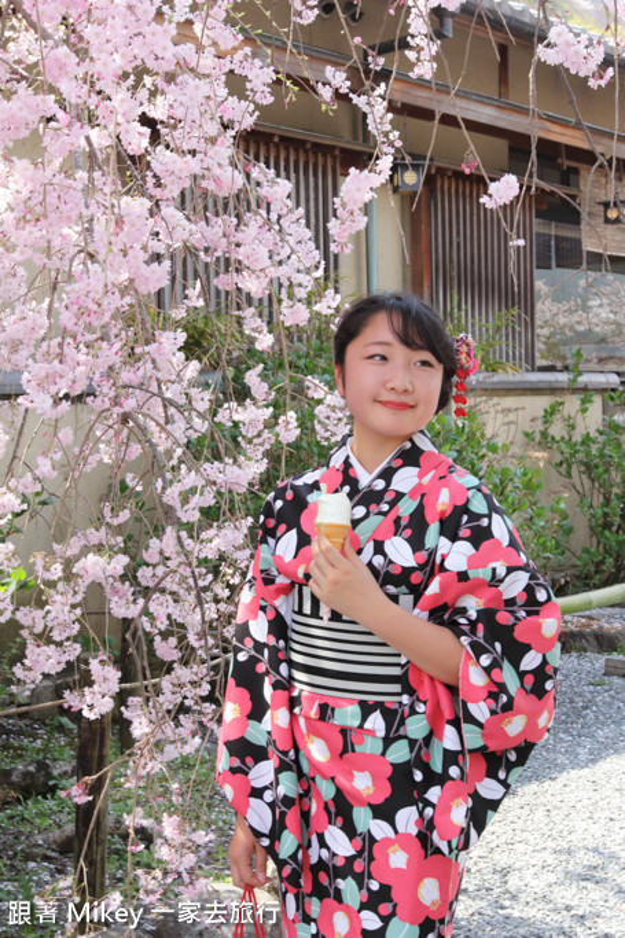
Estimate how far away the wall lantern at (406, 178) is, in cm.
739.5
